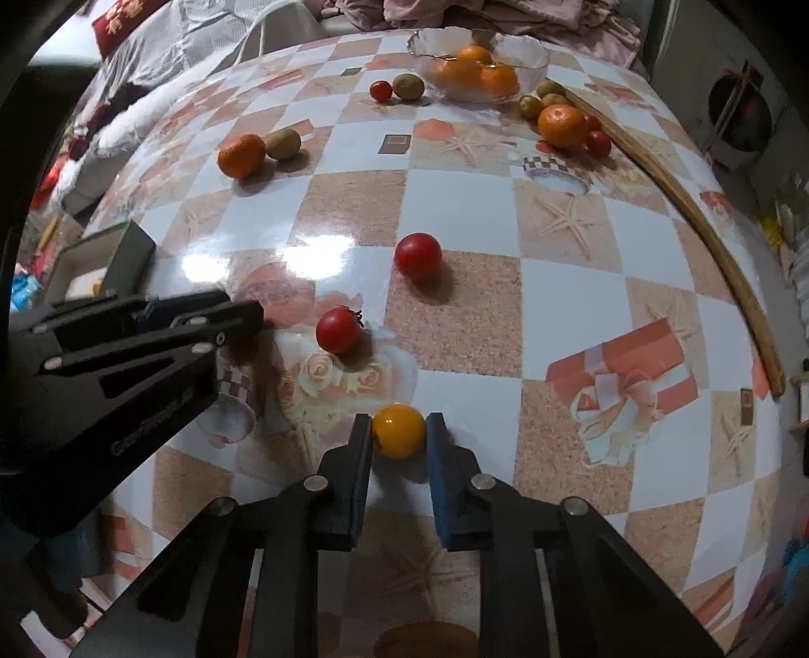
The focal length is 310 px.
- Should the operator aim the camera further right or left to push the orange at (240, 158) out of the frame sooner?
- right
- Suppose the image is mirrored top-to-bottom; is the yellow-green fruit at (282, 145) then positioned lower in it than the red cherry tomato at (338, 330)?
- yes
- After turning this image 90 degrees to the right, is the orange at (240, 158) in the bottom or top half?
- top
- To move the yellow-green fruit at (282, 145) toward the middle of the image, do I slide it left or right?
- right
